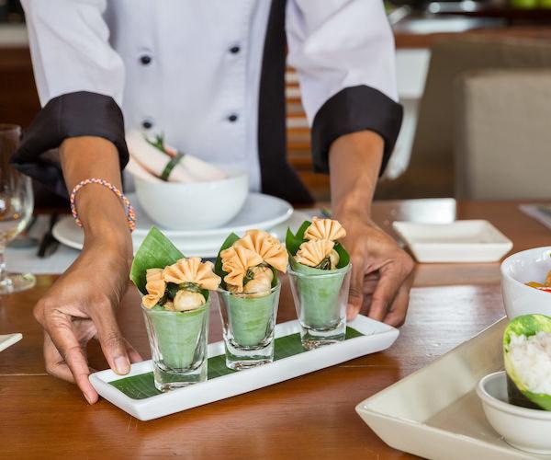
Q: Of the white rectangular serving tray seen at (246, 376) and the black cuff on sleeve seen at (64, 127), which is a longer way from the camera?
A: black cuff on sleeve
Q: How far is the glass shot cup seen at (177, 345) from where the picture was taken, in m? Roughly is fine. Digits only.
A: 1.1
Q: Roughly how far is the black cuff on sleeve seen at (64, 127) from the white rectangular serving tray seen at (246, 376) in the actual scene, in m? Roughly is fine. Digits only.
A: 0.4
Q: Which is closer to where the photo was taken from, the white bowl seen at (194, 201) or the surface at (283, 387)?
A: surface at (283, 387)
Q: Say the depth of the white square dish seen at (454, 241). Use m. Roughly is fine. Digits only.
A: 1.5
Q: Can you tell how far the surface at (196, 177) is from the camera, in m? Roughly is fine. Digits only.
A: 1.5
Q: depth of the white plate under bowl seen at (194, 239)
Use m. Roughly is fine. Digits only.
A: 1.5
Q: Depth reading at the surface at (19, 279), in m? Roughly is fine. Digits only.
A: 1.4
